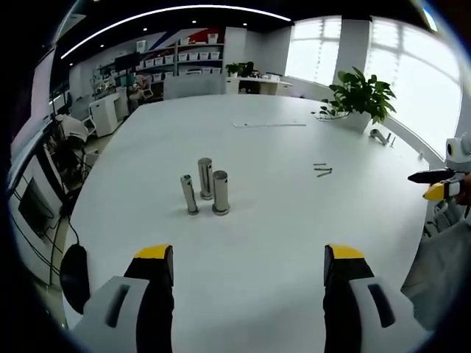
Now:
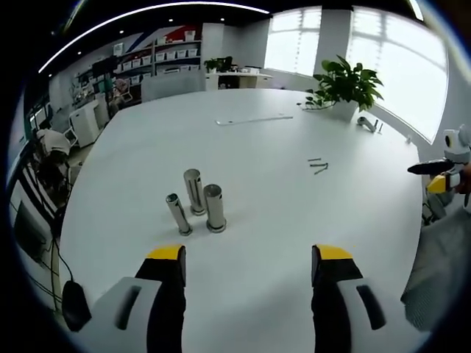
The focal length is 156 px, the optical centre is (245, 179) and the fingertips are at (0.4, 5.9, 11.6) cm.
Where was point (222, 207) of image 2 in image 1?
[227, 192]
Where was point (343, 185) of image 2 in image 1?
[345, 190]
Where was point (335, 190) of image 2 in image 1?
[337, 193]
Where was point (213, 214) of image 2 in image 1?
[218, 198]
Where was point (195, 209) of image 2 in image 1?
[204, 195]
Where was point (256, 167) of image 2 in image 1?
[264, 166]
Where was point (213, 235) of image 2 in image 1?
[217, 217]
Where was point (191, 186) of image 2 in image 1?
[203, 172]
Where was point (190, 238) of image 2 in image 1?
[196, 218]
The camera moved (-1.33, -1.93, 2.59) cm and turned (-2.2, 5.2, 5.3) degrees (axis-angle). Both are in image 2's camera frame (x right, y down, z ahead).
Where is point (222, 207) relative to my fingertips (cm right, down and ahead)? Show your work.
Match in image 1: (227, 192)
Lens distortion: small
With the camera's turn undone = (227, 192) rotated by (2.2, -5.2, -5.3) degrees = (214, 188)
Parallax in y = 188 − 207 = -19 px
Pixels from centre = 188 − 179 = 9 px
Depth = (focal length × move down − pixels from centre × move ahead) ÷ parallax = (156 × (-1.93) − 9 × 2.59) ÷ (-19) = (-301.08 − 23.31) ÷ (-19) = -324.39 ÷ (-19) = 17.1 cm
Right of the camera = (x − centre x) × depth ÷ focal length = (222 − 245) × 17.1 ÷ 156 = -2.5 cm
Down from the camera = (y − centre y) × depth ÷ focal length = (207 − 179) × 17.1 ÷ 156 = 3.1 cm
Offset = (right, down, depth) − fingertips = (-2.5, 3.1, 17.1) − (0.4, 5.9, 11.6) = (-2.9, -2.8, 5.5) cm
Between the fingers? no
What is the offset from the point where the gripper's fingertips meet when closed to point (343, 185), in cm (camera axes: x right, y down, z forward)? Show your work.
Match in image 1: (345, 190)
Lens distortion: too large to triangulate
Depth by eye ≈ 27.3 cm
Right of the camera ≈ 20.0 cm
Down from the camera ≈ 1.3 cm
Offset = (right, down, depth) − fingertips = (20.0, 1.3, 27.3) − (0.4, 5.9, 11.6) = (19.6, -4.6, 15.7) cm
Between the fingers? no
